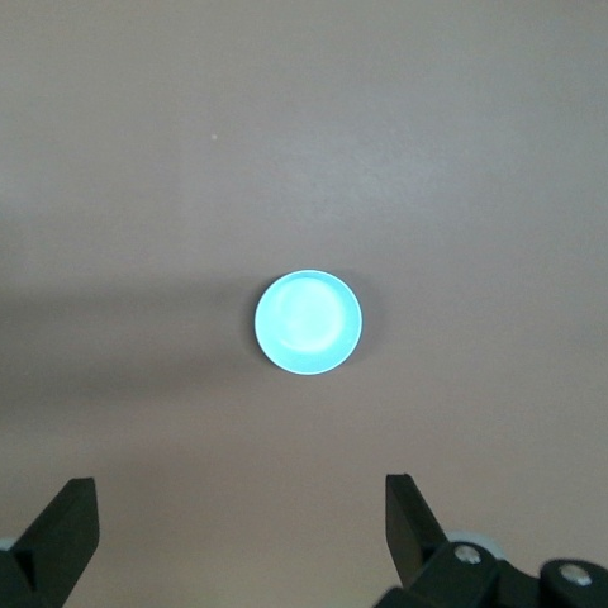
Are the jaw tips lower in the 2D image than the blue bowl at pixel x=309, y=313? yes
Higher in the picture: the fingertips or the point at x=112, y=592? the fingertips
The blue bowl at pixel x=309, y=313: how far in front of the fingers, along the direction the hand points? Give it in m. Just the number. 0.430
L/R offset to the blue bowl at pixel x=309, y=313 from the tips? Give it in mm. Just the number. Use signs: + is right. 57
